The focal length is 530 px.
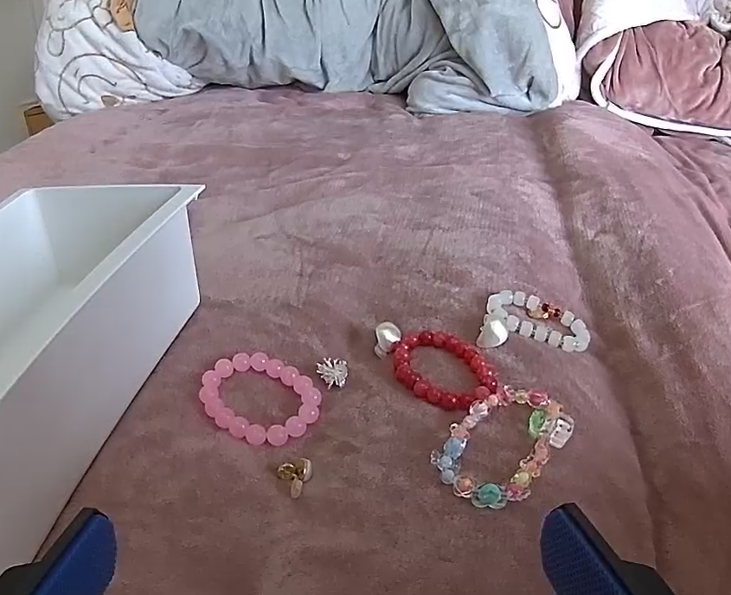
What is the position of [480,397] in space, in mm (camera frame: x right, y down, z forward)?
(65, 55, 291)

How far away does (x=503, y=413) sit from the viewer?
0.28 m

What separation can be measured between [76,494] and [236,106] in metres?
0.81

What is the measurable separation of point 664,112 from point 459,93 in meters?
0.43

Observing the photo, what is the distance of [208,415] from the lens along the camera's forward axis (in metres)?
0.30

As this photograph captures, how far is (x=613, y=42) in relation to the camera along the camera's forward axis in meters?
0.85

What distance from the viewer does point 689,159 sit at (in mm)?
814

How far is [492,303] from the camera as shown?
373 millimetres

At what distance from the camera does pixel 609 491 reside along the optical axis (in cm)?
24.7

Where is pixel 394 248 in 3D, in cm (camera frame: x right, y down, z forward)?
(2.5, -4.2, 45.8)

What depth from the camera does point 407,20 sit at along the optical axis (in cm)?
87.5

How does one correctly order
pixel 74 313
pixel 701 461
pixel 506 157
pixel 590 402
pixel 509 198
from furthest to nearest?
pixel 506 157 > pixel 509 198 > pixel 590 402 > pixel 701 461 > pixel 74 313

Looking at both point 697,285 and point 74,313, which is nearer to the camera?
point 74,313

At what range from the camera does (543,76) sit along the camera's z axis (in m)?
0.78

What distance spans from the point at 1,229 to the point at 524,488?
41.3cm

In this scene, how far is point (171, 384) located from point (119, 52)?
863 mm

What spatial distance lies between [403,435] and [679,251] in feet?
1.05

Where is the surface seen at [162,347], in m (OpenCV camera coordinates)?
(-0.140, 0.033, 0.349)

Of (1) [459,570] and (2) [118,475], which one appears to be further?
(2) [118,475]

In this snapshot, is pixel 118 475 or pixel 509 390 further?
pixel 509 390

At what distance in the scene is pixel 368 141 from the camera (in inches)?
28.62

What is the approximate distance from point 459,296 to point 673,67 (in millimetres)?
846

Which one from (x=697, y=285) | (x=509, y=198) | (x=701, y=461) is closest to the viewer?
(x=701, y=461)
